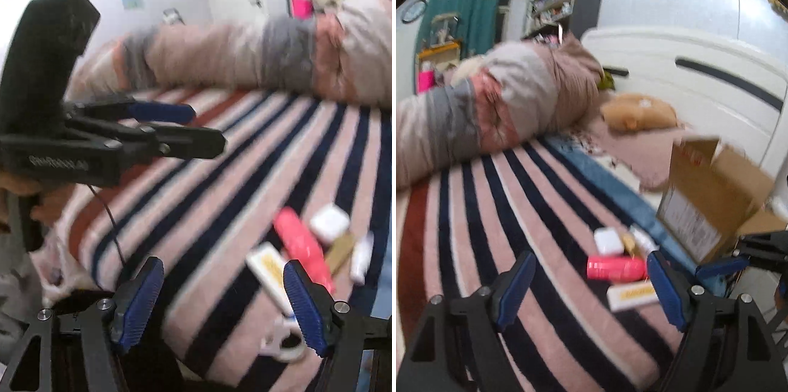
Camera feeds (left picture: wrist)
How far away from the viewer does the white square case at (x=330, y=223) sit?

around 0.233 metres

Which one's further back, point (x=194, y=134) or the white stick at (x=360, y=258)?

the white stick at (x=360, y=258)

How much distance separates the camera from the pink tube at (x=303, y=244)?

around 0.205 metres

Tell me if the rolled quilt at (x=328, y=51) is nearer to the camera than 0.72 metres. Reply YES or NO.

YES

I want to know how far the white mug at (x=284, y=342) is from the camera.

around 0.165 metres

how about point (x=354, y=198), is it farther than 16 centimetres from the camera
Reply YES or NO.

YES

